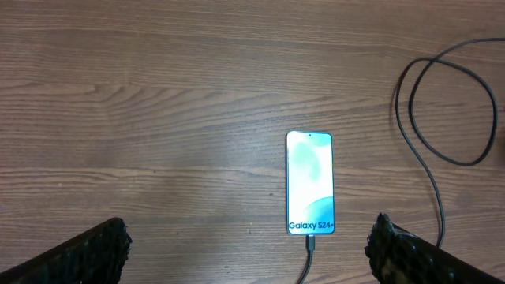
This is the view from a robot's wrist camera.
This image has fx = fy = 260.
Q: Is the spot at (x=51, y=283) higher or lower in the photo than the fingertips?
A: lower
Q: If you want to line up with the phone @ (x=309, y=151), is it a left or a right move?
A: right
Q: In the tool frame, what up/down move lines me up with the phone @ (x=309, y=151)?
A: down 120 mm
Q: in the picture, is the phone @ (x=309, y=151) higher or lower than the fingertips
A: higher
